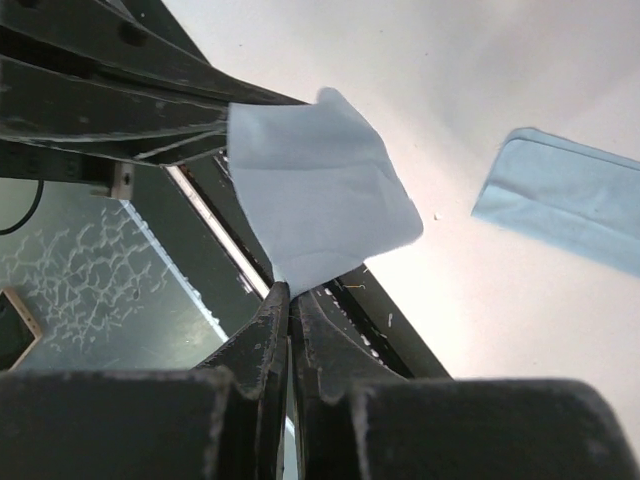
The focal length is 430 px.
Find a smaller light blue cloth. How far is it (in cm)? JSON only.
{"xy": [613, 209], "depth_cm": 28.0}
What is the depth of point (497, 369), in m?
0.336
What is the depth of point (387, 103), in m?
0.323
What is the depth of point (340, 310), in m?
0.373
